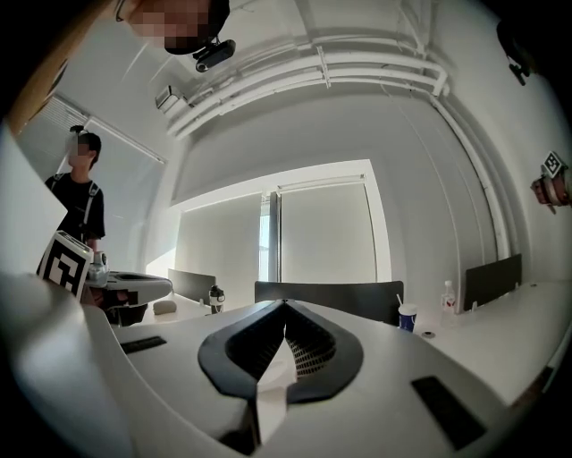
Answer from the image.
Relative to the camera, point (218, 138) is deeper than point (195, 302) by 55 centimetres.
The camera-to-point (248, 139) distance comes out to 122 centimetres.
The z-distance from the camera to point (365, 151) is 80 centimetres.
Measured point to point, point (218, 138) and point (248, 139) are 60 centimetres apart.
